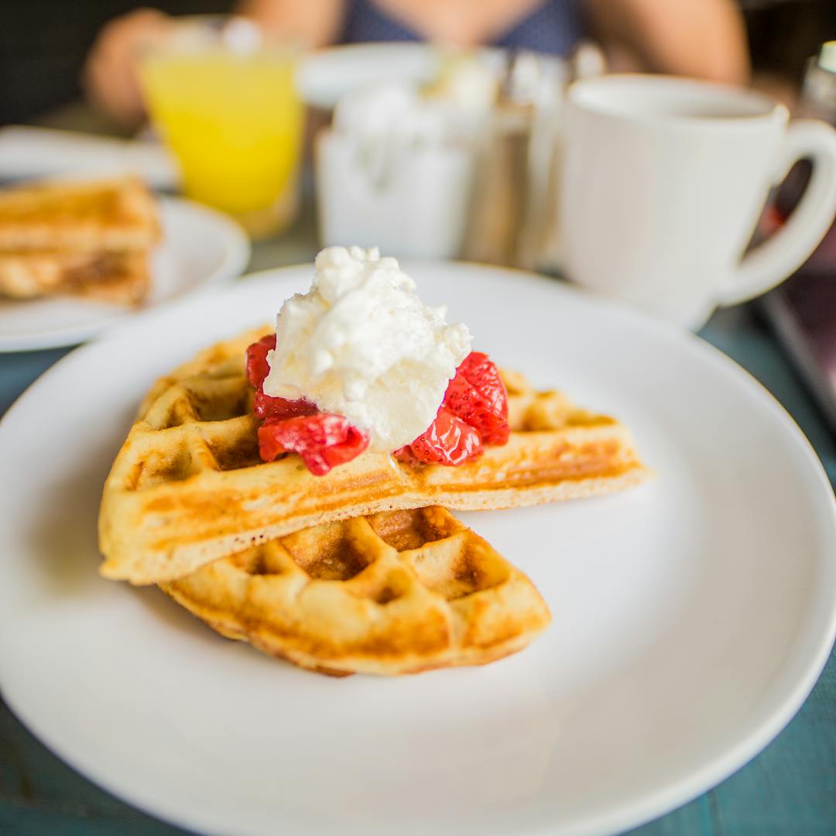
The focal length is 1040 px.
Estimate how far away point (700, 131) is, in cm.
33.4
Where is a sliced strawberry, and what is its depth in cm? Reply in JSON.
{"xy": [312, 440], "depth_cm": 25.3}
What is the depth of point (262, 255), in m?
0.44
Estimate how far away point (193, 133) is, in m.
0.45
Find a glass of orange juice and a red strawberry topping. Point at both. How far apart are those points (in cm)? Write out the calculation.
Glass of orange juice: pixel (230, 117), depth ≈ 44.0 cm
Red strawberry topping: pixel (344, 440), depth ≈ 25.6 cm
Gap in the image plane ≈ 14.6 cm
Depth gap = 44.0 - 25.6 = 18.4 cm
Straight-line distance = sqrt(gap in the image plane^2 + depth gap^2) = sqrt(14.6^2 + 18.4^2) = 23.5 cm
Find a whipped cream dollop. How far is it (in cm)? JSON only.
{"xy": [365, 347], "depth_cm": 25.0}
